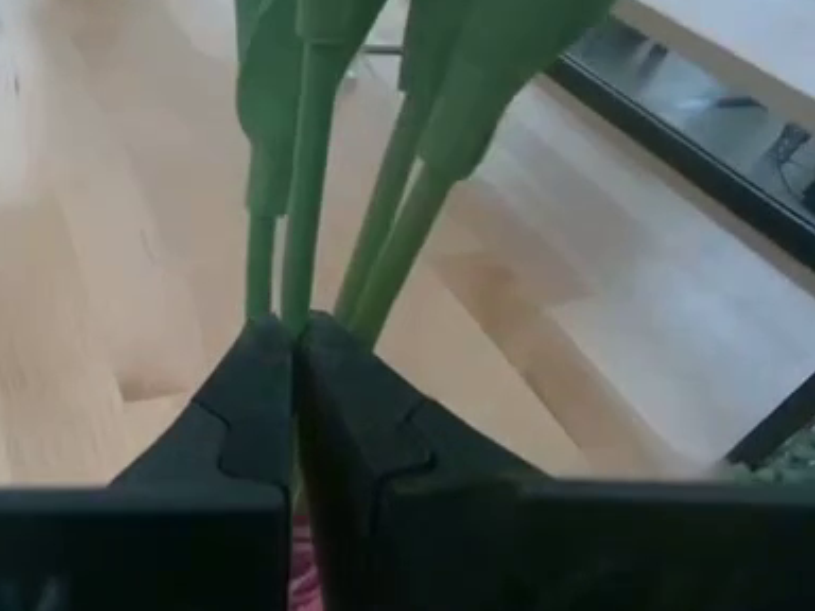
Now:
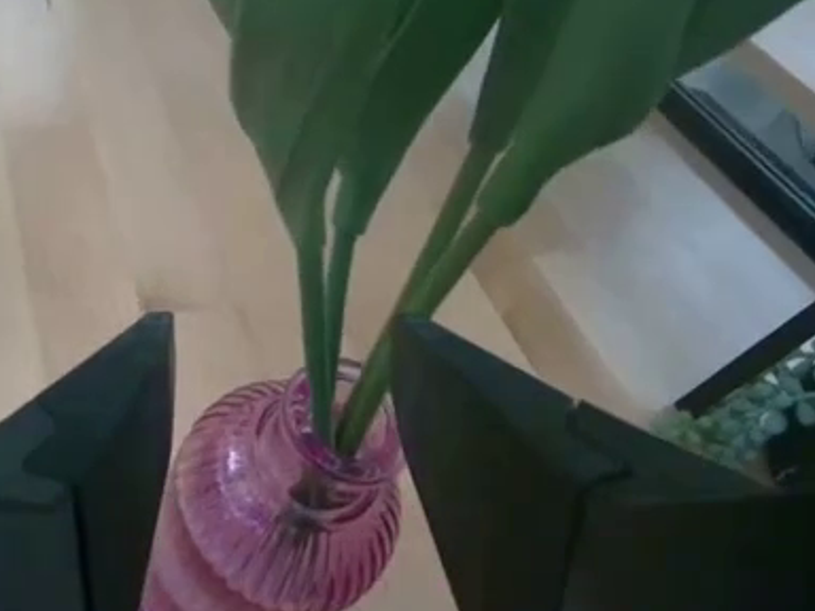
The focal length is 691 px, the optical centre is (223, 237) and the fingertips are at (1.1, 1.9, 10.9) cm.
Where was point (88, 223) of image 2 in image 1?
[61, 307]
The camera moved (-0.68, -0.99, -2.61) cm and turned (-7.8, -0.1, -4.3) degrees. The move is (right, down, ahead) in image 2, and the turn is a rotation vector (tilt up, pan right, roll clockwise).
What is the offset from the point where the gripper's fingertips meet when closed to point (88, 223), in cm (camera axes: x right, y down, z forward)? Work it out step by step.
Same point in image 1: (61, 307)
Lens distortion: small
With the camera's turn undone = (61, 307) rotated by (7.8, 0.1, 4.3) degrees = (62, 201)
Disparity in x = 62 - 88 = -26 px
Pixels from centre = 62 - 223 = -161 px
Depth = (focal length * move right - pixels from centre * move ahead) / disparity = (691 * (-0.68) - (-161) * (-2.61)) / (-26) = (-469.88 - 420.21) / (-26) = -890.09 / (-26) = 34.2 cm
Right of the camera = (x - centre x) * depth / focal length = (88 - 223) * 34.2 / 691 = -6.7 cm
Down from the camera = (y - centre y) * depth / focal length = (223 - 237) * 34.2 / 691 = -0.7 cm
From the fingertips = (right, down, depth) - fingertips = (-6.7, -0.7, 34.2) - (1.1, 1.9, 10.9) = (-7.8, -2.6, 23.3) cm
Is that point where the fingertips would close? no
